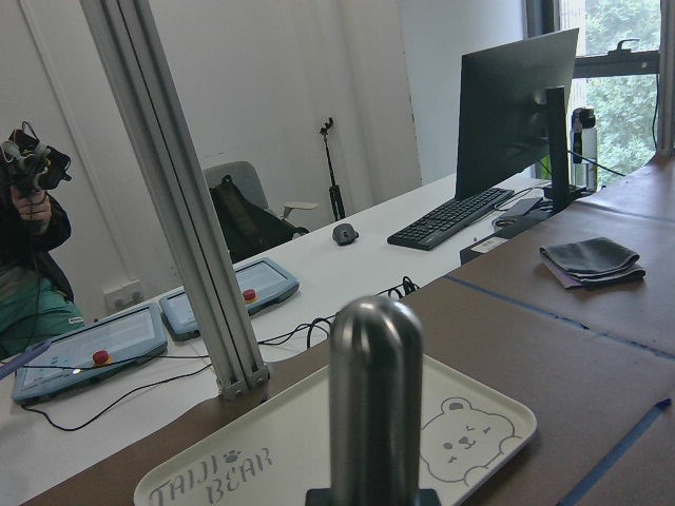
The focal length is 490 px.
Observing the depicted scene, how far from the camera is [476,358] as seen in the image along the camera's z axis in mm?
645

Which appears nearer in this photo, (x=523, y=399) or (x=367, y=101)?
(x=523, y=399)

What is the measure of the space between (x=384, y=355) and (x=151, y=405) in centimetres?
83.4

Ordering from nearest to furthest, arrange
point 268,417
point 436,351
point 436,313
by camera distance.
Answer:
1. point 268,417
2. point 436,351
3. point 436,313

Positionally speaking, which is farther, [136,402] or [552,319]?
[136,402]

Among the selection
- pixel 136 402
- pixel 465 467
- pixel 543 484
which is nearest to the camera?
pixel 543 484

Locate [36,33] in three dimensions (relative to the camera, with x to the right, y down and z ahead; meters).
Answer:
(-1.275, -0.942, 2.060)

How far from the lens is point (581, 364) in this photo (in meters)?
0.598

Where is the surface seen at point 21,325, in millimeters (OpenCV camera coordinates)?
(-715, 157, 1105)

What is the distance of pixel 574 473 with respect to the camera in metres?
0.461

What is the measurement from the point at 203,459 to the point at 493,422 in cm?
33.2

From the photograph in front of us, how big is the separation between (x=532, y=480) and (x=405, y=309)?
443mm

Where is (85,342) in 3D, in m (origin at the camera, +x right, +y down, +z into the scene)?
(-0.535, 0.183, 1.041)

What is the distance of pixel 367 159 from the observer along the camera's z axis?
2756 mm

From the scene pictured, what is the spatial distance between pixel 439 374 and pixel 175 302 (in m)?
0.728

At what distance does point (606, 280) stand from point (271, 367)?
52.2 cm

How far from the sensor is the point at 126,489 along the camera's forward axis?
550 millimetres

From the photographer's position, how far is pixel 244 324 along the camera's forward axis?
653 millimetres

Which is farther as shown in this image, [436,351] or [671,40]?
[671,40]

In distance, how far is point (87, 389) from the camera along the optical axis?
3.001 feet

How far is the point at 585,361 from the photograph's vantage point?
1.972 feet

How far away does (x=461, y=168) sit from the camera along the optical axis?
1.068 m

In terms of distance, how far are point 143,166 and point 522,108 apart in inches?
36.71
